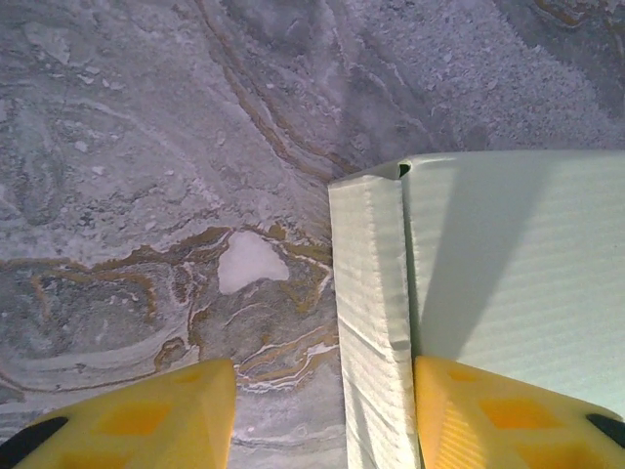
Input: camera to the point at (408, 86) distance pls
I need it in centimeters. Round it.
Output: ~13 cm
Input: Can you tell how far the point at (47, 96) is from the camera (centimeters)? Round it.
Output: ~9 cm
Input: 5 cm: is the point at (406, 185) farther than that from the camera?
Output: Yes
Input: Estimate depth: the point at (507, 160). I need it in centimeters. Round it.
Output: ~9 cm
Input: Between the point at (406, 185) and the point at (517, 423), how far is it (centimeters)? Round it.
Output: ~5 cm
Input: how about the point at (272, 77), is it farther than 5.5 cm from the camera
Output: Yes
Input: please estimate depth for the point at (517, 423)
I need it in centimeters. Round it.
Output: ~7 cm
